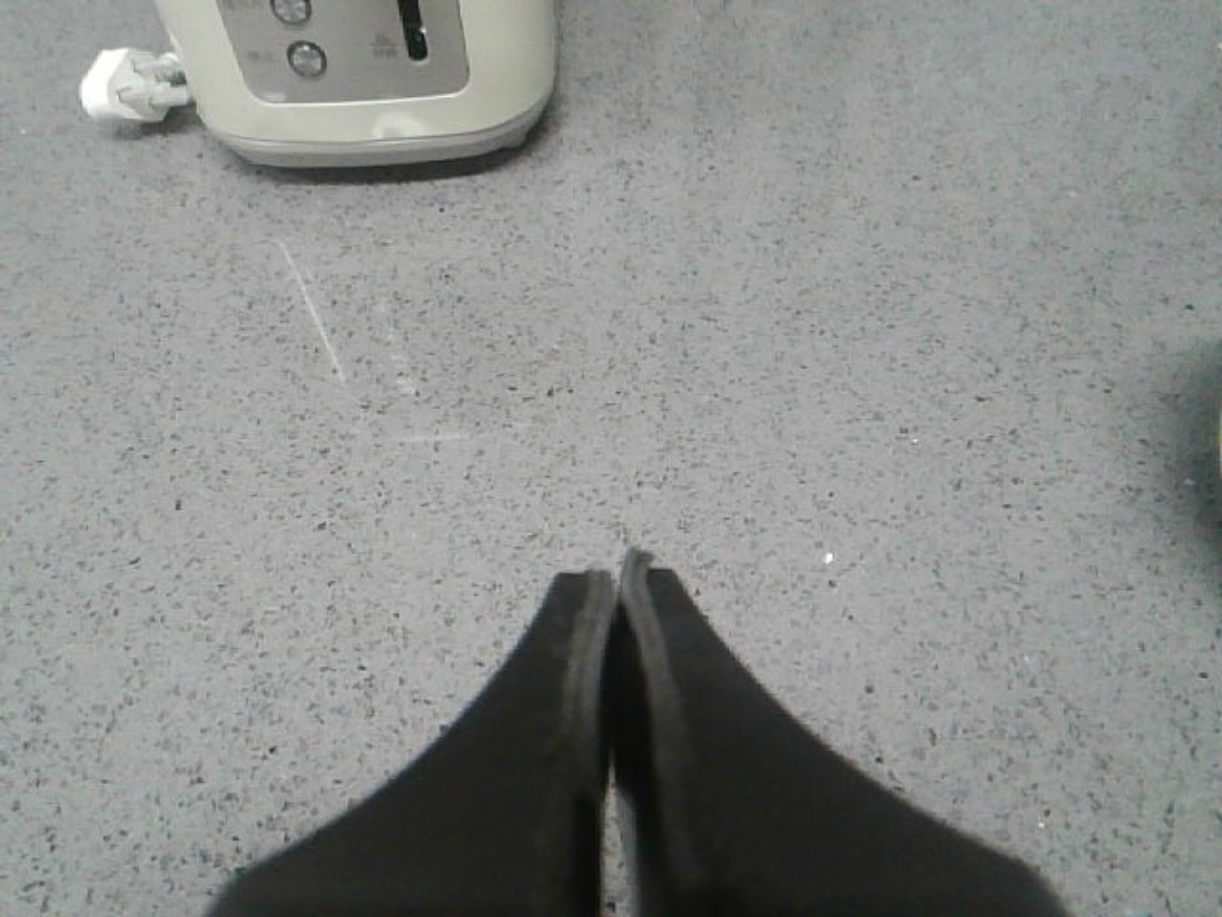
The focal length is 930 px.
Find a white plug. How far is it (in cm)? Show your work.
Pixel: (134, 85)
Endpoints: (136, 50), (136, 121)
Apparent span = 121 - 50 = 71 px
Physical span ≈ 3.0 cm
Distance from the camera = focal length * physical span / apparent span = 930 * 3.0 / 71 = 39.3 cm
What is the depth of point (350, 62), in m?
0.346
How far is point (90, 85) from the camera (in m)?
0.396
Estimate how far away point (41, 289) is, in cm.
36.4
